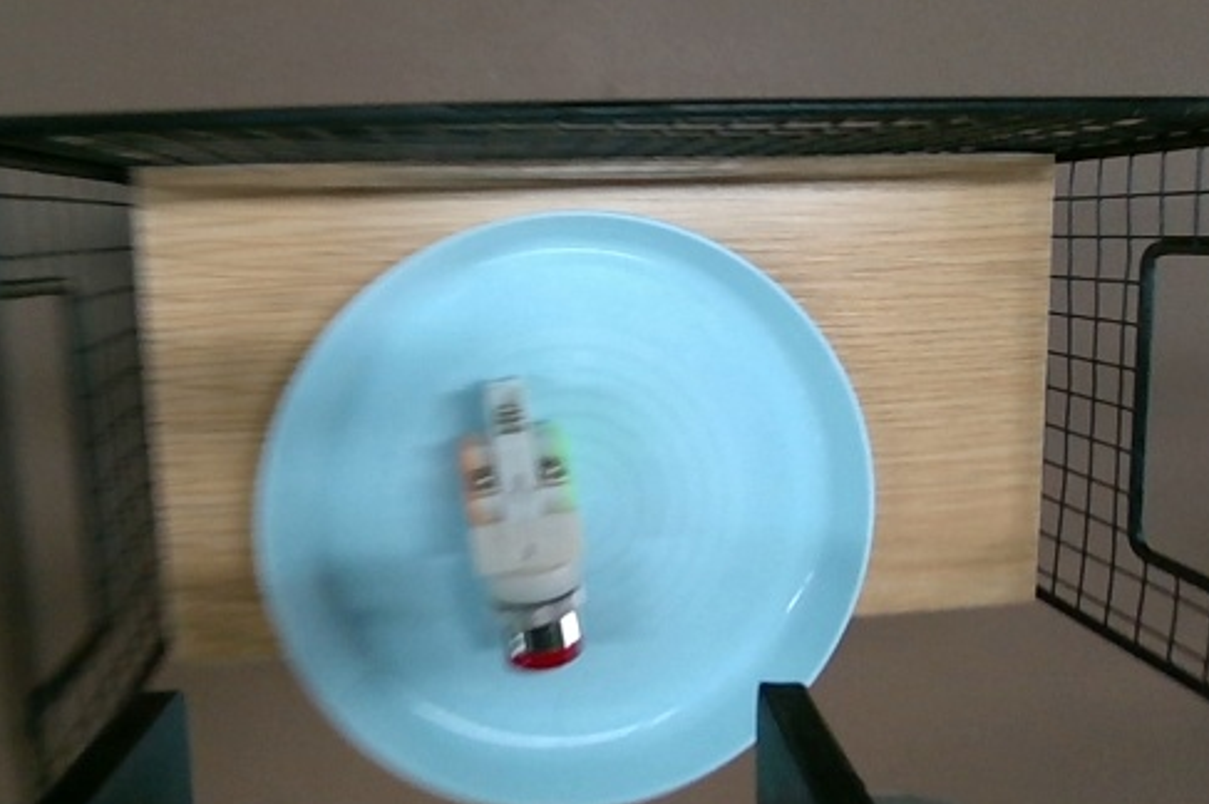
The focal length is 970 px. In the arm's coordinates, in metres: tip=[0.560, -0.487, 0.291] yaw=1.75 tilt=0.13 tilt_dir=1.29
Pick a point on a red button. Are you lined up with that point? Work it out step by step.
Red button: pixel (530, 544)
Spot straight below the gripper: (456, 493)
Gap right in the image: about 0.020 m
Gap up in the image: about -0.009 m
Image right, in the arm's axes = (cos(yaw), sin(yaw)) = (cos(1.75), sin(1.75)) = (-0.178, 0.984)
Image up, in the arm's axes = (-sin(yaw), cos(yaw)) = (-0.984, -0.178)
Move = gap right * image right + gap up * image up = 0.020 * (-0.178, 0.984) + (-0.009) * (-0.984, -0.178) = (0.005, 0.021) m
Target = tip + move = (0.560, -0.487) + (0.005, 0.021) = (0.565, -0.466) m
Distance to move = sqrt(0.005^2 + 0.021^2) = 0.022 m
Lined up (within 0.02 m)? 0.022 >= 0.02, so no
